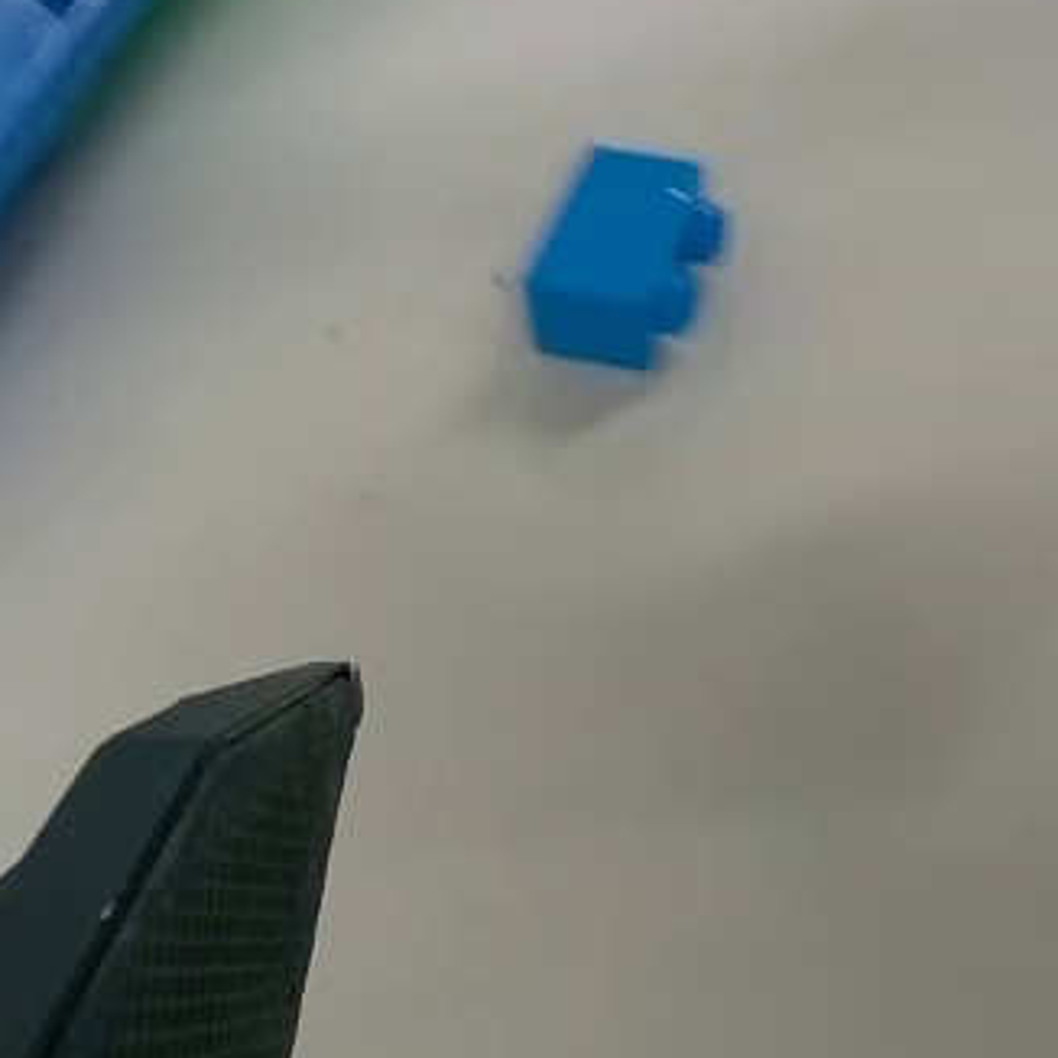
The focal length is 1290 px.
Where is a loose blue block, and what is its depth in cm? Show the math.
Location: (624, 261)
Endpoints: (578, 359), (670, 158)
Size in the image = sqrt((670 - 578)^2 + (359 - 158)^2) = 221 px
Actual size ≈ 3.6 cm
Depth = focal length * actual size / size in the image = 1290 * 3.6 / 221 = 21.0 cm
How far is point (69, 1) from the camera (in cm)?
20.8
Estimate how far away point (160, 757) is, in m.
0.07
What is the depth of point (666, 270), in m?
0.19
